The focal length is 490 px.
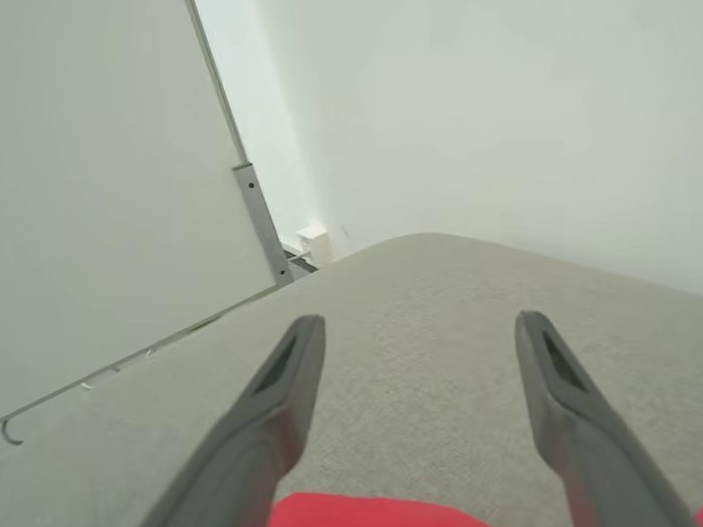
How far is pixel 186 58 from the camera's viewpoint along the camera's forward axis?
101.9 cm

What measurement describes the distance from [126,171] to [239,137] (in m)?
0.223

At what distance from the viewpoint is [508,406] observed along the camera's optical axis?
26.5cm

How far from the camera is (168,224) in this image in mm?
1058

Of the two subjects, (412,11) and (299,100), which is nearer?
(412,11)

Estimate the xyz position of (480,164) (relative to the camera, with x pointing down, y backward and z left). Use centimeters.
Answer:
(-14.5, -69.1, -18.7)

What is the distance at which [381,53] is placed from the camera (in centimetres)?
79.4

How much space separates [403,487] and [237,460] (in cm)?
19.2

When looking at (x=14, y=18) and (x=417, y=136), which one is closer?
(x=417, y=136)

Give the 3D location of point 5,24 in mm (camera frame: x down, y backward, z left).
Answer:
(-378, -889, 543)

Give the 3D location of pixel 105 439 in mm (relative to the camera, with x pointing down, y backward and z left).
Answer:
(136, -393, 188)

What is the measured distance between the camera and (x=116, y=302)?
104.1 centimetres

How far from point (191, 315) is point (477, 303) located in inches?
33.54

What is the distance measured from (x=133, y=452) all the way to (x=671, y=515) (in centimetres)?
37.8

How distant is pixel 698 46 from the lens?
0.404 metres

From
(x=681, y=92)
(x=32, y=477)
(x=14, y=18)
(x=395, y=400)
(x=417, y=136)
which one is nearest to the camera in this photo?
(x=395, y=400)

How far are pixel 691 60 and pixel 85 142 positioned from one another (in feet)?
3.135

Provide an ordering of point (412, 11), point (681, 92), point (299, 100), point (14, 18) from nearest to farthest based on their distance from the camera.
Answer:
point (681, 92), point (412, 11), point (14, 18), point (299, 100)

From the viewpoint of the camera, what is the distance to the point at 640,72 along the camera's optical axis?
0.456 meters

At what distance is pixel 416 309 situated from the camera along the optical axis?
1.339 ft

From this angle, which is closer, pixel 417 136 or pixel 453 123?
pixel 453 123

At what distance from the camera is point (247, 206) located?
1.118m

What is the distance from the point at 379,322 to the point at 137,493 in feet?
0.677
